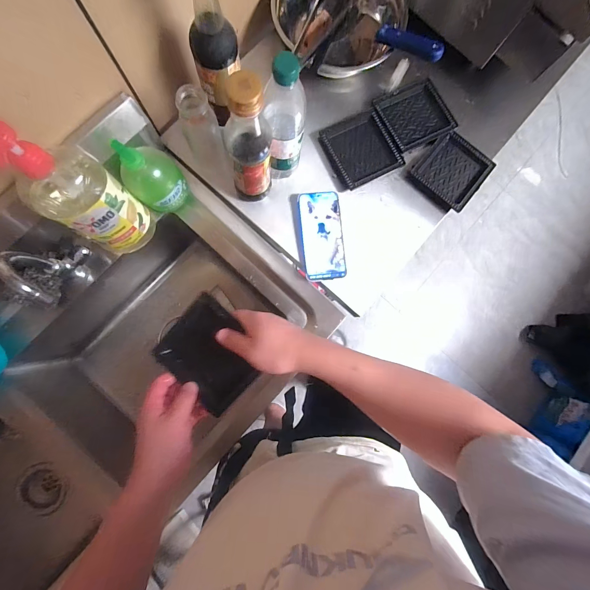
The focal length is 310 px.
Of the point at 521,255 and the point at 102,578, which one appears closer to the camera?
the point at 102,578

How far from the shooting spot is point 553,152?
183.3 cm

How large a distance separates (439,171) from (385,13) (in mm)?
332

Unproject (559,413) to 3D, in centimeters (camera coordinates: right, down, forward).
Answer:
(128.6, 57.8, 148.9)

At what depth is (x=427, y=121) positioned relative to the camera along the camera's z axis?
2.088 ft

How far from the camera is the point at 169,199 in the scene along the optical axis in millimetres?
555

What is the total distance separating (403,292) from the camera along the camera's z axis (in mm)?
1588

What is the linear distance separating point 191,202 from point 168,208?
5.4cm

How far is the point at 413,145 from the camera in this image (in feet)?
2.041

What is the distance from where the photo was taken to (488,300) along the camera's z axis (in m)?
1.679

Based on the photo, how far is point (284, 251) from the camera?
23.62 inches

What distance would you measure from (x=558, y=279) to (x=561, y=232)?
0.295 metres

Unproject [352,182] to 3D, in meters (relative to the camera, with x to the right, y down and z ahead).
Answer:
(0.113, -0.221, 0.598)

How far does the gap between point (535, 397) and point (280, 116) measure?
5.979 feet

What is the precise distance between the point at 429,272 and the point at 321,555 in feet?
5.169

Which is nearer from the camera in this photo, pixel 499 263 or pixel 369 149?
pixel 369 149

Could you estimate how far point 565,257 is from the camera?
174.8cm

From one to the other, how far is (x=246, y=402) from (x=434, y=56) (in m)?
0.719

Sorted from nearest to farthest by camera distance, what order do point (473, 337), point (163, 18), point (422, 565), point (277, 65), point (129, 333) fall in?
1. point (422, 565)
2. point (277, 65)
3. point (163, 18)
4. point (129, 333)
5. point (473, 337)

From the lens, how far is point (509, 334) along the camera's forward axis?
166.3 centimetres

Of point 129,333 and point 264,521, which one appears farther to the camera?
point 129,333

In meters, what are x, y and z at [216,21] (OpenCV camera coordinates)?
(-0.111, -0.387, 0.433)

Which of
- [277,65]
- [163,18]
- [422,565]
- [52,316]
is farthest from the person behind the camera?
[52,316]
